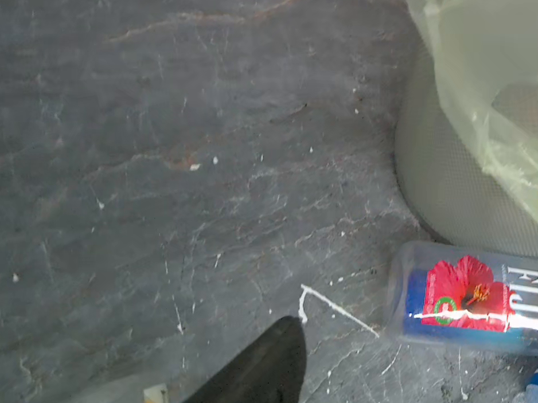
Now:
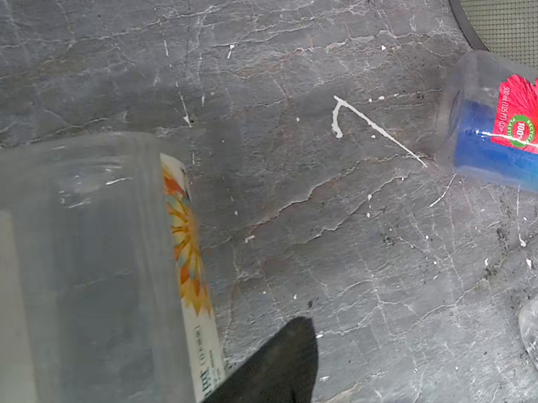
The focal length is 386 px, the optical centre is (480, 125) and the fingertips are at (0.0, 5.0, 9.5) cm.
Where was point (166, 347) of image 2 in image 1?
out of view
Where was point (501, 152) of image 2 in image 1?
[431, 329]
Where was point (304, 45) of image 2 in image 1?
[277, 243]
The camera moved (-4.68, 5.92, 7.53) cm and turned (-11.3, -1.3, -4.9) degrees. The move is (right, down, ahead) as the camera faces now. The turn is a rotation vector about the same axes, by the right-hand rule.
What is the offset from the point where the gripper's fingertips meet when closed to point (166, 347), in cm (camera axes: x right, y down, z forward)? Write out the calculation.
Same point in image 1: out of view, so can't triangulate
Estimated depth ~ 17.5 cm
Right of the camera ~ -14.3 cm
Down from the camera ~ 9.4 cm
From the fingertips = (right, down, depth) - fingertips = (-14.3, 9.4, 17.5) - (0.0, 5.0, 9.5) = (-14.3, 4.4, 8.0) cm
Between the fingers? no
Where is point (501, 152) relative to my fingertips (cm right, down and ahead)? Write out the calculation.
Same point in image 1: (431, 329)
Lens distortion: small, but non-square pixels can throw off triangulation
Estimated depth ~ 20.4 cm
Right of the camera = (x - centre x) * depth / focal length = (501 - 480) * 20.4 / 386 = 1.1 cm
Down from the camera = (y - centre y) * depth / focal length = (152 - 125) * 20.4 / 386 = 1.4 cm
From the fingertips = (right, down, depth) - fingertips = (1.1, 1.4, 20.4) - (0.0, 5.0, 9.5) = (1.1, -3.6, 10.9) cm
Between the fingers? no
